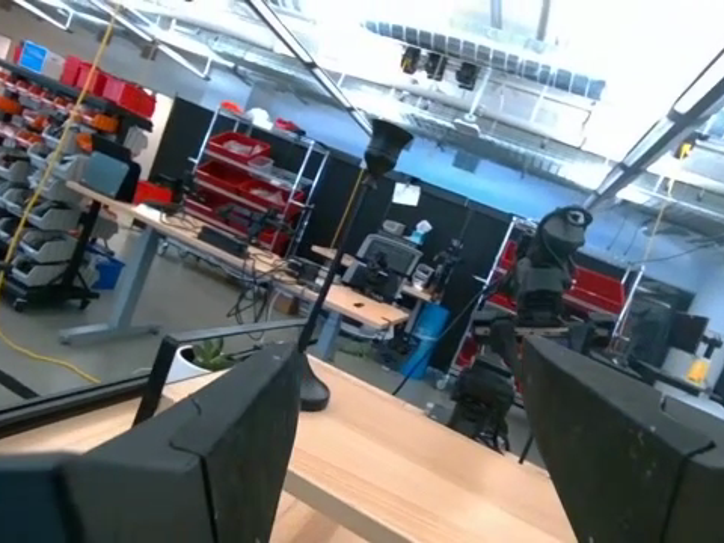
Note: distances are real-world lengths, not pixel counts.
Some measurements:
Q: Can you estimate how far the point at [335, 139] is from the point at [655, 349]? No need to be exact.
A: It's about 3.5 meters.
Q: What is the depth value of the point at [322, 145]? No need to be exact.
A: Roughly 4.8 meters from the viewpoint.
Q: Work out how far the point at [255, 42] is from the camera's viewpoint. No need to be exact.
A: The camera is 4.7 meters from the point at [255, 42].
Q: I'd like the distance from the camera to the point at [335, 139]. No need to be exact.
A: Its depth is about 4.8 meters.
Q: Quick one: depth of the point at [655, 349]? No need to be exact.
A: The depth is 4.0 meters.
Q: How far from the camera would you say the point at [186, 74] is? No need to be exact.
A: I'd estimate 4.9 meters.
